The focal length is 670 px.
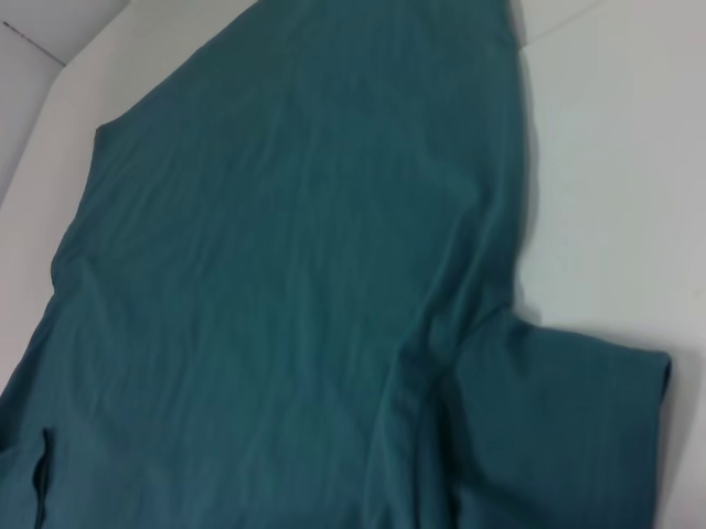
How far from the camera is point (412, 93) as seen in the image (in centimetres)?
41.1

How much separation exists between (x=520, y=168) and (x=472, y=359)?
100 mm

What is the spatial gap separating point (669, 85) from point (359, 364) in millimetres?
186

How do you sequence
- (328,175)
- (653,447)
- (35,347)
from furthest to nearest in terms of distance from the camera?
(35,347) → (328,175) → (653,447)

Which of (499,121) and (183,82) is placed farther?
(183,82)

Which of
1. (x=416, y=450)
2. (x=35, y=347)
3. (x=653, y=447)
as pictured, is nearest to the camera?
(x=653, y=447)

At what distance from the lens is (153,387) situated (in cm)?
45.3

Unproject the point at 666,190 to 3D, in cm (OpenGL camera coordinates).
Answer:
(12.1, 3.1, -26.6)

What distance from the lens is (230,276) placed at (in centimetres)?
45.6

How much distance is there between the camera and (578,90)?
12.72 inches

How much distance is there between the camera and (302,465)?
32.1 cm

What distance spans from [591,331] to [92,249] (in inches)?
20.72

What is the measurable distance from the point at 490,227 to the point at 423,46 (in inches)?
6.76

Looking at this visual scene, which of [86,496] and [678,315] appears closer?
[678,315]

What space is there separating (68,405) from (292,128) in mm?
277

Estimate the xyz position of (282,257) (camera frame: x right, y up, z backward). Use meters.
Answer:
(-0.048, 0.006, -0.420)

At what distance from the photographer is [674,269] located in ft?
0.817

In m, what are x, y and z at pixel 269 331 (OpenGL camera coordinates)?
(-0.052, -0.038, -0.392)

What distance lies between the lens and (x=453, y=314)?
0.293 metres

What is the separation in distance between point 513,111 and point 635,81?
6.1 cm

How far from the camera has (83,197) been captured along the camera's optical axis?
2.432 feet

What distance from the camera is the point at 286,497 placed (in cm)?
31.9

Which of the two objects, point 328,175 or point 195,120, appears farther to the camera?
point 195,120
